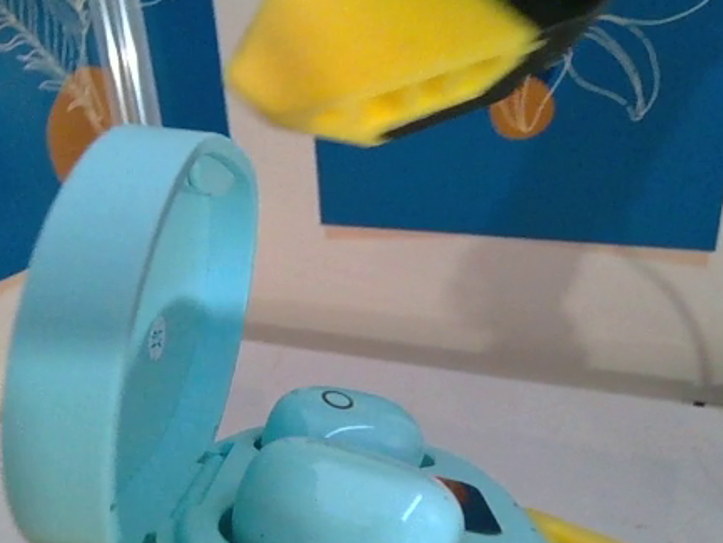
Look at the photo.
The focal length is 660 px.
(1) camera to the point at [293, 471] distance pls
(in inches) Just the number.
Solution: 2.6
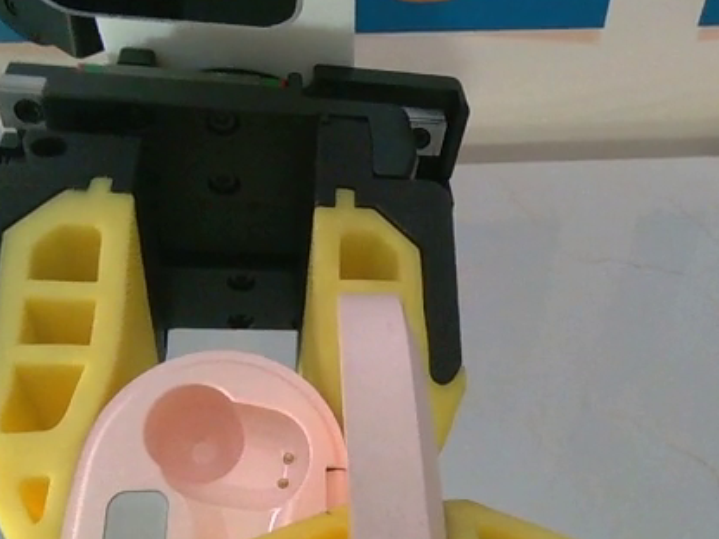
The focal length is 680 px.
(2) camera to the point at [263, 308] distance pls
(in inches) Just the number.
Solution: 6.6
